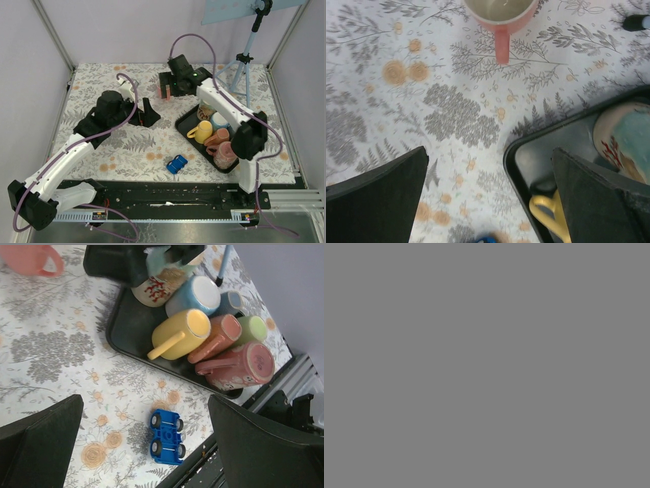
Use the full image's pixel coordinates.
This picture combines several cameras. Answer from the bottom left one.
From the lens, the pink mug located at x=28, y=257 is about 30.7 centimeters away.
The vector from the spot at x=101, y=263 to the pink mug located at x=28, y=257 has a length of 20.1 centimeters.
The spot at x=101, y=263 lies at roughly 18.5 centimeters from the camera.
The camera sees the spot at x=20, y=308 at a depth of 34.3 centimeters.
